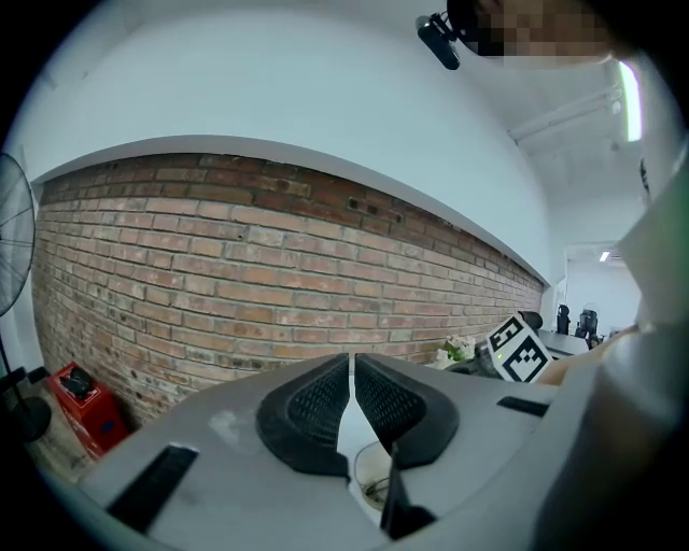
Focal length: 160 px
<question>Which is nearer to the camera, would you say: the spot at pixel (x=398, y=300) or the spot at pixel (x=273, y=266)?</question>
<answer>the spot at pixel (x=273, y=266)</answer>
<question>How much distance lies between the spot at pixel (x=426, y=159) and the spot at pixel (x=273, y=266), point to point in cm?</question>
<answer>64.0 centimeters</answer>
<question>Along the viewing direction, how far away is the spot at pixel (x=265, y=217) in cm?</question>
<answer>45.2 centimeters</answer>
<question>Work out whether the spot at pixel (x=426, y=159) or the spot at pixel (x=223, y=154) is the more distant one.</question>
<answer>the spot at pixel (x=426, y=159)</answer>
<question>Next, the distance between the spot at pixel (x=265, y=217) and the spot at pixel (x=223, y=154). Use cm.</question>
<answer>28.5 centimeters</answer>
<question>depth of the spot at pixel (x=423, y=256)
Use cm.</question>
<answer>65.0 centimeters</answer>
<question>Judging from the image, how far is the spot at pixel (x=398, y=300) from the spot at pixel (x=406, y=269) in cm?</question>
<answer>12.7 centimeters</answer>
